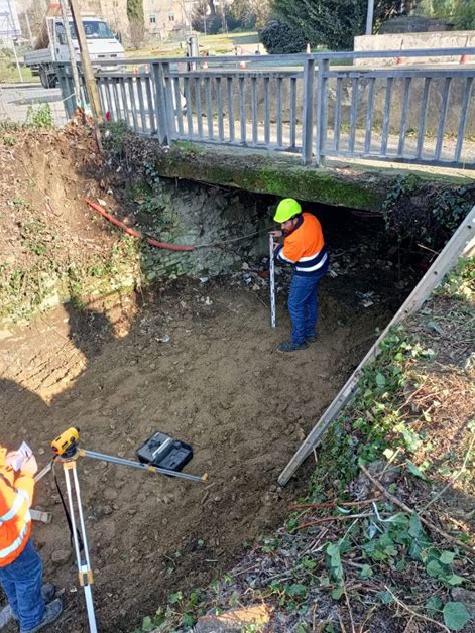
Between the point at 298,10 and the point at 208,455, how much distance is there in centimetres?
1422

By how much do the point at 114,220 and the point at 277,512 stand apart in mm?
4770

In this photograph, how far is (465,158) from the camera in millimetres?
5663

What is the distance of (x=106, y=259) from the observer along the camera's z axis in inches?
271

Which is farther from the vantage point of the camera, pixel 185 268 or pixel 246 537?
pixel 185 268

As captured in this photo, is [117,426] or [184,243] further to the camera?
[184,243]

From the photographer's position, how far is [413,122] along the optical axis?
8160mm

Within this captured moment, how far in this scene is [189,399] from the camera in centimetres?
576

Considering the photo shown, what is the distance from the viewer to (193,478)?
173 inches

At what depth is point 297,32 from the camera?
17.6 metres

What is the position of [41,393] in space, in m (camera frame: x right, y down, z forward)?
(-2.37, 0.93, 5.79)

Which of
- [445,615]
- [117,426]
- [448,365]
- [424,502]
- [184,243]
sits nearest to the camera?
[445,615]

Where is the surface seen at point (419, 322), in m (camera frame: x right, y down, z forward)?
(1.45, 0.04, 3.83)

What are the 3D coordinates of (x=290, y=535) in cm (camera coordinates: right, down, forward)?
(32, 130, 284)

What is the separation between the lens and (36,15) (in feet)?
103

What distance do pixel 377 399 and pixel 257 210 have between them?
5546 mm

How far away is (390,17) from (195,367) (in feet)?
44.2

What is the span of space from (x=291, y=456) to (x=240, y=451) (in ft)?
1.78

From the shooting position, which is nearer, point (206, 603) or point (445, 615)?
point (445, 615)

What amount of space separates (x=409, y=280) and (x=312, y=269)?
227cm

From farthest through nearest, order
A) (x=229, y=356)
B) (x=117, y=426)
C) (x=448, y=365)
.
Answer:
(x=229, y=356) → (x=117, y=426) → (x=448, y=365)

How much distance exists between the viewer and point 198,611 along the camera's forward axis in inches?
98.5

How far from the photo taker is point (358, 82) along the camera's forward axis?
507 centimetres
